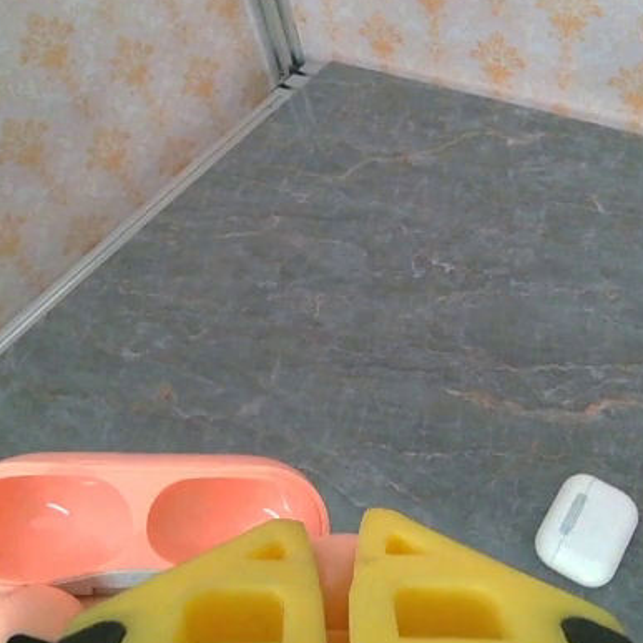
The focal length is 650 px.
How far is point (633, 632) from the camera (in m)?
0.343
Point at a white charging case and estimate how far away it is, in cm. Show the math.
Pixel: (589, 525)
Edge pixels: (564, 576), (610, 485)
Size in pixels = sqrt((610 - 564)^2 + (576 - 485)^2) = 102 px
Physical size ≈ 5.8 cm
Distance = focal length * physical size / size in pixels = 650 * 5.8 / 102 = 37.0 cm
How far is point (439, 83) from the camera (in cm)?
69.7
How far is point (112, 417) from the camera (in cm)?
50.5
